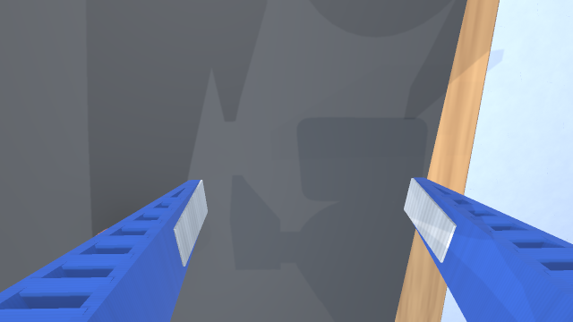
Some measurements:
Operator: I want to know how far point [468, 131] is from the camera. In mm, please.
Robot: That's 142 mm.
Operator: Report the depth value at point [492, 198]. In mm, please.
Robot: That's 1257 mm.
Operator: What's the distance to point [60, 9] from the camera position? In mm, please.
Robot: The camera is 111 mm from point [60, 9].
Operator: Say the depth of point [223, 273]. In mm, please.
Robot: Roughly 182 mm.
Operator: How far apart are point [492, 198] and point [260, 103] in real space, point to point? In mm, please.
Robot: About 1534 mm, straight-line.
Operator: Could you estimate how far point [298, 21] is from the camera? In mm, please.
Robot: I'd estimate 115 mm.
